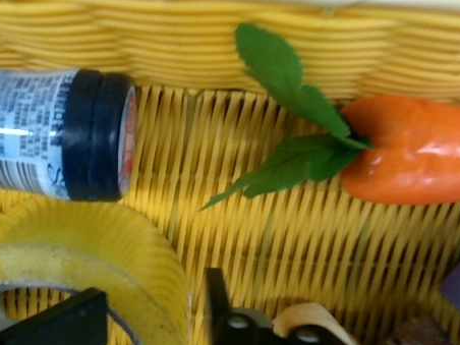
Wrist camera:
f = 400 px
Input: For a person standing opposite the camera and facing it, which side of the small dark can at (6, 130) is the orange carrot at (428, 151) on from their point of view, right or left?
Output: left
Input: After img = np.fliplr(img), which side of the orange carrot at (428, 151) is the small dark can at (6, 130) on, left or right?
Output: right
